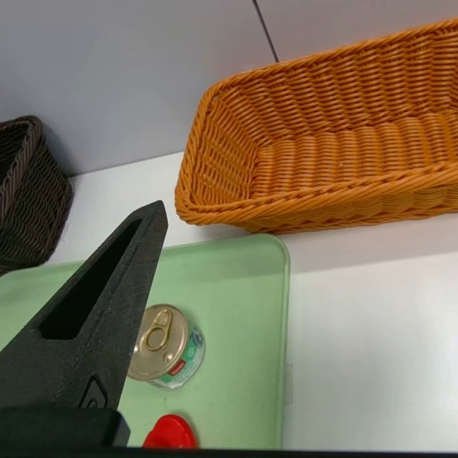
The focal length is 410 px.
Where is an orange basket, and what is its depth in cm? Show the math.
Position in the image: (370, 132)
Opposite edges: (331, 50), (375, 223)
Size in the image = sqrt((375 - 331)^2 + (223 - 50)^2) = 179 px
True size ≈ 18.3 cm
Depth = focal length * true size / size in the image = 410 * 18.3 / 179 = 41.9 cm
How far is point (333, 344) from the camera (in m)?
0.338
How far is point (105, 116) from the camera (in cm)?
51.3
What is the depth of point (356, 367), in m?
0.322
